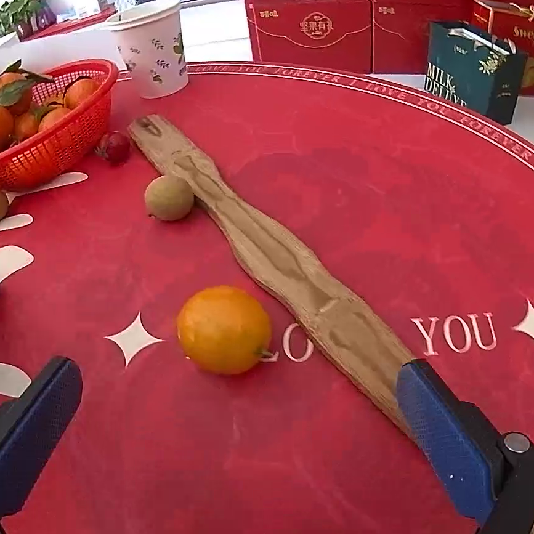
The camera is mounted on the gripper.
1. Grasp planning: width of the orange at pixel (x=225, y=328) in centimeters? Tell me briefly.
About 3.5 cm across.
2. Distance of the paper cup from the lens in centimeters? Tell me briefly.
That's 27.9 cm.
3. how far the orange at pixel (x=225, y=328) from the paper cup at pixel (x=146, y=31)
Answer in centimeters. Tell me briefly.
My estimate is 27.0 cm.
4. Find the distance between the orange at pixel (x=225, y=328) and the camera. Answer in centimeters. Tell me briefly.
It's roughly 13.4 cm from the lens.
